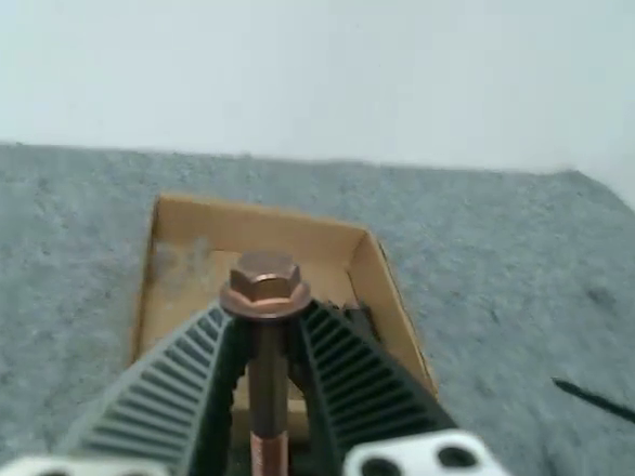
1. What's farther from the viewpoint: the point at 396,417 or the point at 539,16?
The point at 539,16.
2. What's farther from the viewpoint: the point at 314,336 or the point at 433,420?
The point at 314,336.
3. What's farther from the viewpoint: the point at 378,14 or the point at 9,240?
The point at 378,14.
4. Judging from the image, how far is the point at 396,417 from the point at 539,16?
48.6 cm.
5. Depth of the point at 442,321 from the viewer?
33.6 cm.
